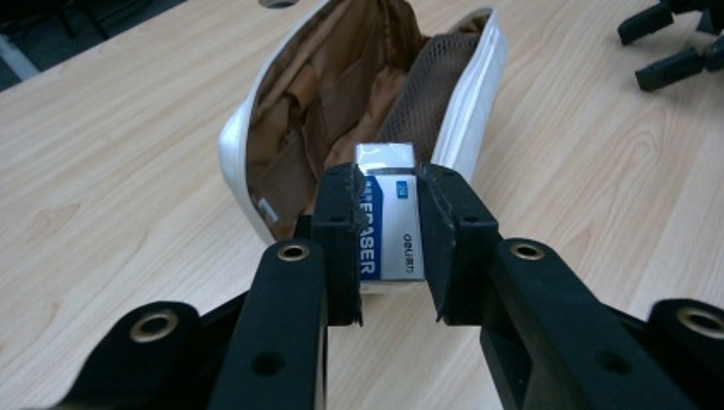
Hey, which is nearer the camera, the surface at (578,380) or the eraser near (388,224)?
The surface at (578,380).

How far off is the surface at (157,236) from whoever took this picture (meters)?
0.255 m.

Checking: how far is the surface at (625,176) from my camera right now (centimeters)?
27.4 cm.

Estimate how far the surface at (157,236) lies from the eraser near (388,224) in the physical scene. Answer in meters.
0.207 m.

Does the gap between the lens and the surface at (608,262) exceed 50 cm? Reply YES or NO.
NO.

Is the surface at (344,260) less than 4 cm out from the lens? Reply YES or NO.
NO.

